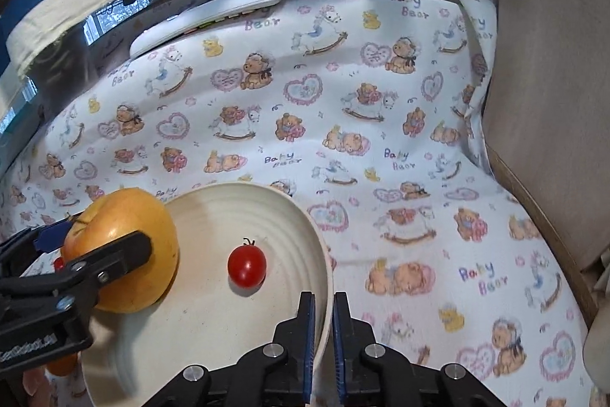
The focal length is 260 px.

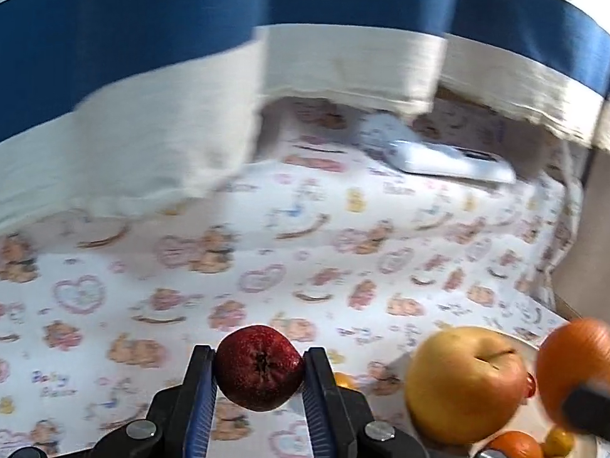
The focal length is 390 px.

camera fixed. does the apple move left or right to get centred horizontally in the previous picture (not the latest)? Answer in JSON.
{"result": "right"}
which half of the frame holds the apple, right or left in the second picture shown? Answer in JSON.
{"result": "right"}
